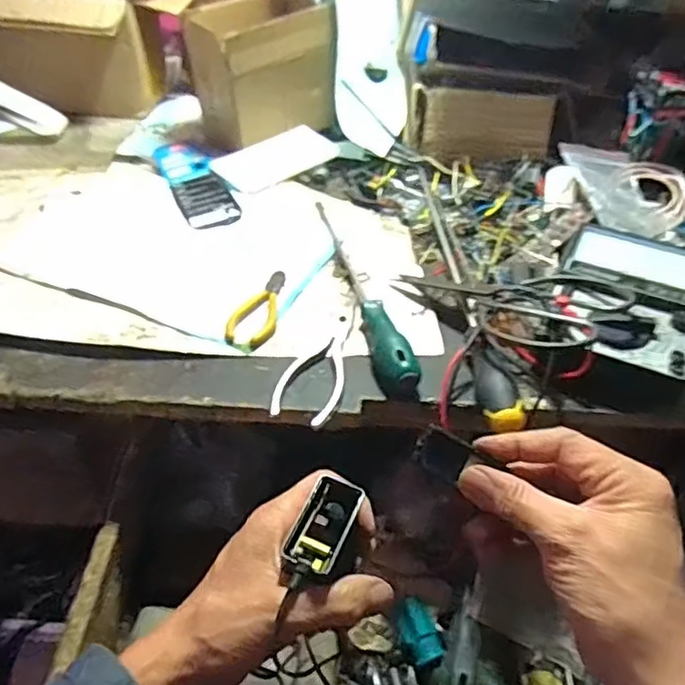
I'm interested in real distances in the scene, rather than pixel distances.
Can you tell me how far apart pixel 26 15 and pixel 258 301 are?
45.2 centimetres

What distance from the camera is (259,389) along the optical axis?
0.453 metres

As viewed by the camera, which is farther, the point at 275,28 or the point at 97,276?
the point at 275,28

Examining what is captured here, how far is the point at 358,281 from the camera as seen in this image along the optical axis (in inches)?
22.10

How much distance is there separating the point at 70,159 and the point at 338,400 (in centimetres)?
48.8

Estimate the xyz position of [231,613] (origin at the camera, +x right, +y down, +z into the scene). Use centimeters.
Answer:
(-5.7, 13.9, 32.3)

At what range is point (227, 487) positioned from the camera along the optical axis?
1.794 ft

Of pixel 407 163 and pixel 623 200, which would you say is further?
pixel 407 163

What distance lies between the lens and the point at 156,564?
0.518 meters

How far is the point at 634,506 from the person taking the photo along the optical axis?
0.298 m

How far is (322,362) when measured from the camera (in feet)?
1.555

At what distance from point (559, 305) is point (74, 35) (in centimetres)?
63.2

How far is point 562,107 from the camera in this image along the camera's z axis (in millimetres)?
663

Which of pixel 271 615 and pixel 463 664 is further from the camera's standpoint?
pixel 463 664

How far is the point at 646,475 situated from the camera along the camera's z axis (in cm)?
30.7

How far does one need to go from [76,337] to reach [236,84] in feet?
1.098

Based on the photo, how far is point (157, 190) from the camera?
0.663 m

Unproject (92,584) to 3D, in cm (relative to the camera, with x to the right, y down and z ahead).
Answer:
(-17.4, 16.8, 43.6)

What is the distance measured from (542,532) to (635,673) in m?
0.067

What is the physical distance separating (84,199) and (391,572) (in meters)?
0.483

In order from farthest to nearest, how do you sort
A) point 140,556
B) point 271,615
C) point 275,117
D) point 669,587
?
point 275,117
point 140,556
point 271,615
point 669,587

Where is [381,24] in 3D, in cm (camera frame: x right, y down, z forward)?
(5.7, -46.9, 88.9)

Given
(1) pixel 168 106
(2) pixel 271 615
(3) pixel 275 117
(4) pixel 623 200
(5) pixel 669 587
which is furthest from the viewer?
(1) pixel 168 106
